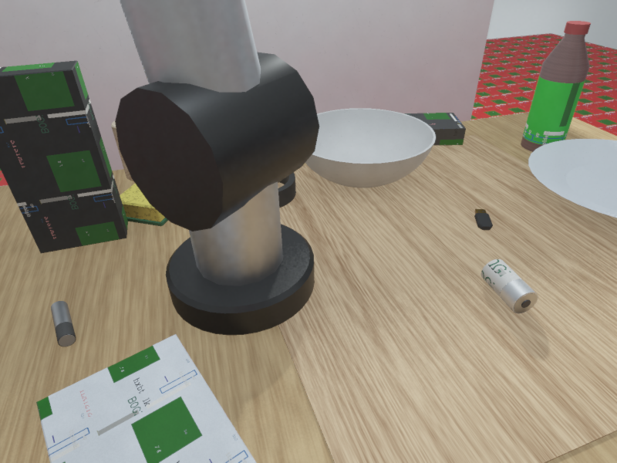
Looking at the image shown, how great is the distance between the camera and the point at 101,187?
472mm

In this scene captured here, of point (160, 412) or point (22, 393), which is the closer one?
point (160, 412)

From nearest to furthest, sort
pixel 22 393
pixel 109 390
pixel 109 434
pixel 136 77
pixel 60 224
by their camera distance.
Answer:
1. pixel 109 434
2. pixel 109 390
3. pixel 22 393
4. pixel 60 224
5. pixel 136 77

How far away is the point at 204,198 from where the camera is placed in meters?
0.305

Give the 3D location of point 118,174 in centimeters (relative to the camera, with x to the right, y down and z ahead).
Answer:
(-28.8, -8.6, 65.3)

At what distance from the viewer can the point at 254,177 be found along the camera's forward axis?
12.37 inches

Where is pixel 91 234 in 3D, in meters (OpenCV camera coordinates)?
(-0.251, 0.003, 0.498)

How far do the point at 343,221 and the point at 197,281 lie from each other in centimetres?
20.8

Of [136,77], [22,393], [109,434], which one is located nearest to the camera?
[109,434]

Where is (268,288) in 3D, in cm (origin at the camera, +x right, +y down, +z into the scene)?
(-3.5, 5.1, 38.2)

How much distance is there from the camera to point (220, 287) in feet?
1.265

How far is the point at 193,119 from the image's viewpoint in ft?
0.891

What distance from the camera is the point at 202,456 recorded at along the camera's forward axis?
238mm

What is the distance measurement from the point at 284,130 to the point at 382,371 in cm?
20.7

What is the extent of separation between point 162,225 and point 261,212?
0.746 feet

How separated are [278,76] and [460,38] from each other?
817 millimetres

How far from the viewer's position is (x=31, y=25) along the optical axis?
74.8 cm

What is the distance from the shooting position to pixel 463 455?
0.293m

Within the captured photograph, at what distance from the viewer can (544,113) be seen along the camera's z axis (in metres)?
0.650

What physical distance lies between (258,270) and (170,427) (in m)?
0.158

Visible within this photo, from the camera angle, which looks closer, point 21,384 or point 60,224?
point 21,384

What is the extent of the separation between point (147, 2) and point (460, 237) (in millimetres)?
389

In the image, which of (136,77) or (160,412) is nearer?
(160,412)
